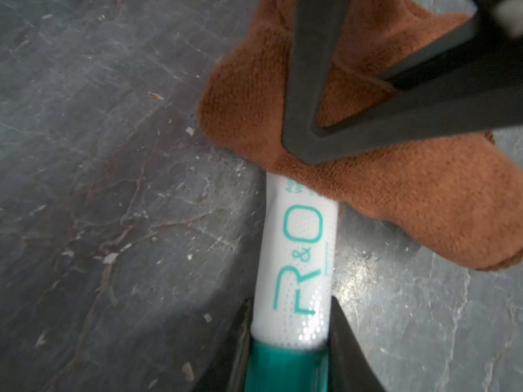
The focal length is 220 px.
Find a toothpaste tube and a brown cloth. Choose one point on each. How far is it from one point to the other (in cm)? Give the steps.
Toothpaste tube: pixel (288, 362), depth ≈ 6.9 cm
Brown cloth: pixel (445, 187), depth ≈ 7.9 cm
Offset in the image plane ≈ 7.7 cm
Depth offset = 7.9 - 6.9 = 1.0 cm
Total distance = √(offset in the image plane² + depth offset²) = √(7.7² + 1.0²) = 7.8 cm
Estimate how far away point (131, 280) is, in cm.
9.1
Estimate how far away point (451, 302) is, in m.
0.119
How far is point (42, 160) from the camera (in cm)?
9.5
